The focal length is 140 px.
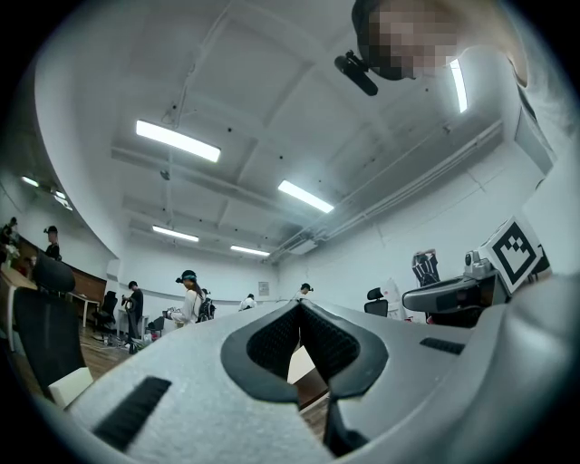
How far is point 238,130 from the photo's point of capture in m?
1.890

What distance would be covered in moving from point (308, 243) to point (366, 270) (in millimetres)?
1745

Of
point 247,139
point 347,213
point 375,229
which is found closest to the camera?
point 247,139

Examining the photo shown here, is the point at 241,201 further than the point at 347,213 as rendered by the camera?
No

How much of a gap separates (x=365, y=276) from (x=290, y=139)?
3360mm

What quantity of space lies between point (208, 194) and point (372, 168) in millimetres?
3870

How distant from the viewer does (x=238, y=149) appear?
219.1 centimetres

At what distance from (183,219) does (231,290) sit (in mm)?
2745

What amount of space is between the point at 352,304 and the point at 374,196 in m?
2.841

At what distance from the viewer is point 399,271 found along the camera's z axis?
242.8 cm

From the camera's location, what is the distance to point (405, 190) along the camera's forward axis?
2.223 metres

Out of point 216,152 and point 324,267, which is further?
point 324,267

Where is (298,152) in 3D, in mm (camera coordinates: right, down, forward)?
(67, -1534, 2416)

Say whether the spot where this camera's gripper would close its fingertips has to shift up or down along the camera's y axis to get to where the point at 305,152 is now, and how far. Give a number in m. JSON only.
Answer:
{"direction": "up", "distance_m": 1.600}

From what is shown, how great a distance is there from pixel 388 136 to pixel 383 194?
4.747 ft

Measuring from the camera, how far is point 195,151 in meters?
1.329

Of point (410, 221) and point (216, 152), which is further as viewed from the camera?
point (410, 221)

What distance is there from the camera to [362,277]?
3035 millimetres

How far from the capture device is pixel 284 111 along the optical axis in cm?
176.6

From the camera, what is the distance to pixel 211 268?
4138 mm

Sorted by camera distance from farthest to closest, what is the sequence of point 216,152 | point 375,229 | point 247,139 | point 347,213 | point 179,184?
point 347,213
point 375,229
point 179,184
point 247,139
point 216,152

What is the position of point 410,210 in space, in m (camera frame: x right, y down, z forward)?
(2.562, -0.484, 2.516)

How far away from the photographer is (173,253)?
3.525 m

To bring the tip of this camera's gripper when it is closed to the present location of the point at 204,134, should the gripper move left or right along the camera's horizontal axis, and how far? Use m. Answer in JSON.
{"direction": "left", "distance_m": 1.564}

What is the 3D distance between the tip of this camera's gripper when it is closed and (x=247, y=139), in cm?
271.0

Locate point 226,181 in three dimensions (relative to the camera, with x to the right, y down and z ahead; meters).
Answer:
(-1.504, -1.107, 2.705)

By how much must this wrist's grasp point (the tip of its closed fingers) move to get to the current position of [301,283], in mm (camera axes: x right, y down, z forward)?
(204, 1690, 4404)
